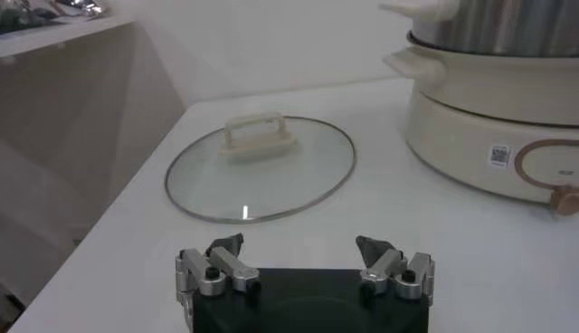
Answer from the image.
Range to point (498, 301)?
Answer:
about 23 cm
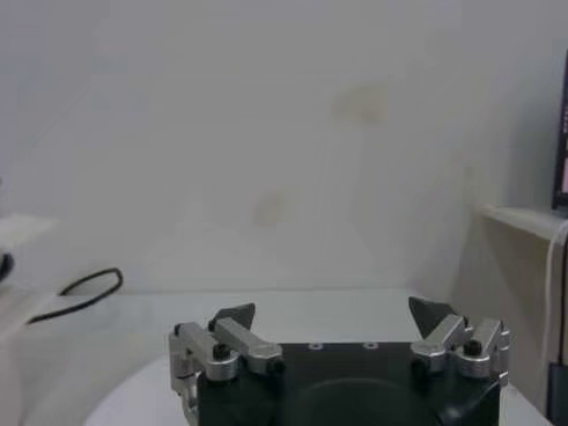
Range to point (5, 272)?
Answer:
about 33 cm
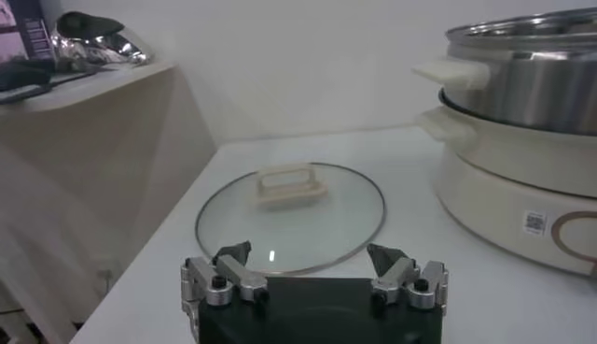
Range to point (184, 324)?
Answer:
about 31 cm
